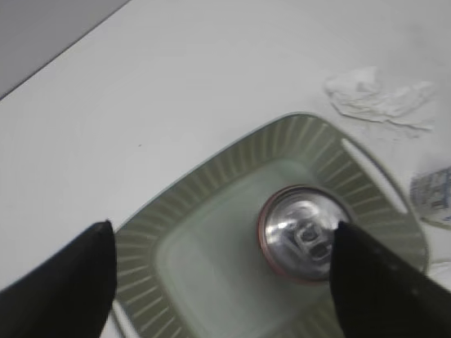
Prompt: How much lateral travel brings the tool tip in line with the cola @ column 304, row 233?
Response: Approximately 6.0 centimetres to the right.

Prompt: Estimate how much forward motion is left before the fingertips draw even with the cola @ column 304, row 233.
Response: Looks like 14.3 centimetres.

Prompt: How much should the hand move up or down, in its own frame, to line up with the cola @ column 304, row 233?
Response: Go 8.4 centimetres down.

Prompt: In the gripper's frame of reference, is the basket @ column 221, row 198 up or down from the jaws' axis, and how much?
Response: It's 9.9 centimetres down in the gripper's frame.

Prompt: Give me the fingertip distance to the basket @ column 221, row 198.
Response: 24.3 centimetres from the fingertips.

